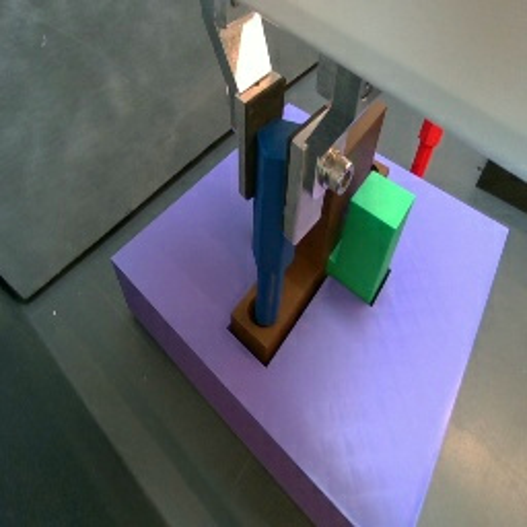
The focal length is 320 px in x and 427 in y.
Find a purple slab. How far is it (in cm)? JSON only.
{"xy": [353, 412], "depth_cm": 18.7}
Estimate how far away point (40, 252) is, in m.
0.29
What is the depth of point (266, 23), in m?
0.46
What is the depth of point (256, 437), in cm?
20.0
